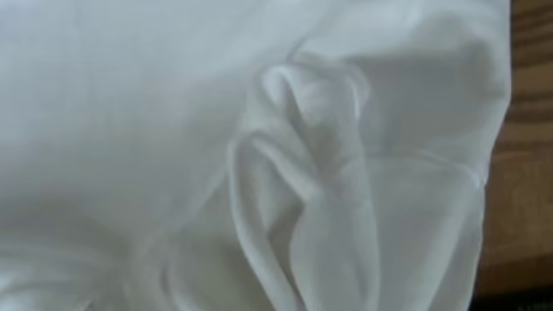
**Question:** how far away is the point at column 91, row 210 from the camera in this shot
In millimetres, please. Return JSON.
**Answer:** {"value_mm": 313}

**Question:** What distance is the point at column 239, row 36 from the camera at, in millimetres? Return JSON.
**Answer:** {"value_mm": 269}

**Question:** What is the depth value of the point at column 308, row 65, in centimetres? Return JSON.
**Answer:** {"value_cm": 24.7}

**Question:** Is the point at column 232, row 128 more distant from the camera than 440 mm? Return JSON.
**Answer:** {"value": false}

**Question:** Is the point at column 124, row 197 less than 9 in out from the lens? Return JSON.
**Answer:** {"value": false}

